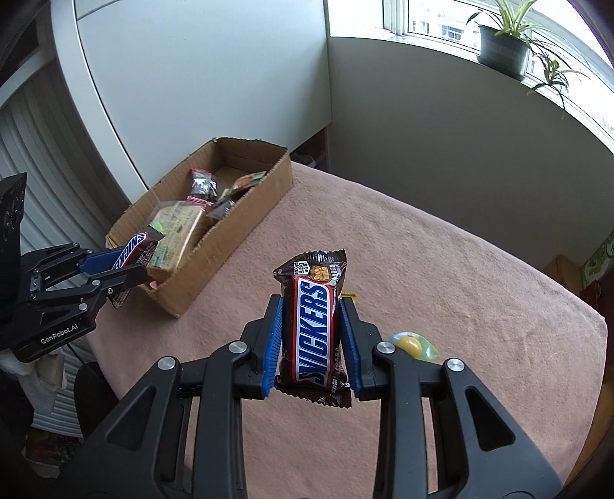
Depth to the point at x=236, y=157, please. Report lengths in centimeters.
38.0 centimeters
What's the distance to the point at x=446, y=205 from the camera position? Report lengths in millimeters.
705 millimeters
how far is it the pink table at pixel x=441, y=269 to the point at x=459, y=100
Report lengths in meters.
0.511 meters
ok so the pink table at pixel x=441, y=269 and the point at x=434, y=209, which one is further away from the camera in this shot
the point at x=434, y=209
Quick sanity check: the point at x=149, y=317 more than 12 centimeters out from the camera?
yep
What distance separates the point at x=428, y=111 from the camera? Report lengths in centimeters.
52.5 centimeters
